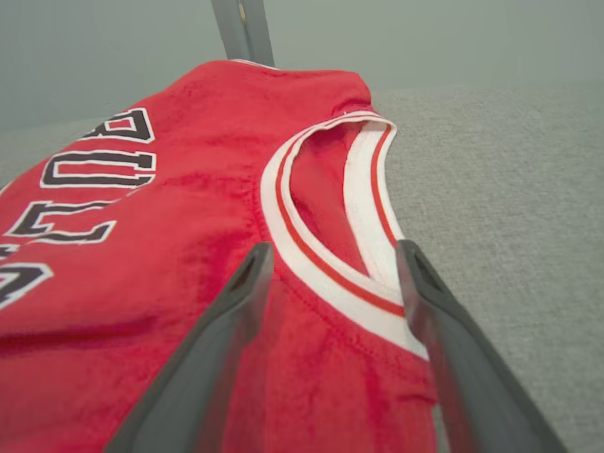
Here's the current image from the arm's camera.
distance from camera to the point at (551, 207) (centimeters): 14.3
depth to the point at (441, 289) (centimeters): 8.1
direct distance the point at (270, 24)–the point at (551, 207) (centimeters): 48.4
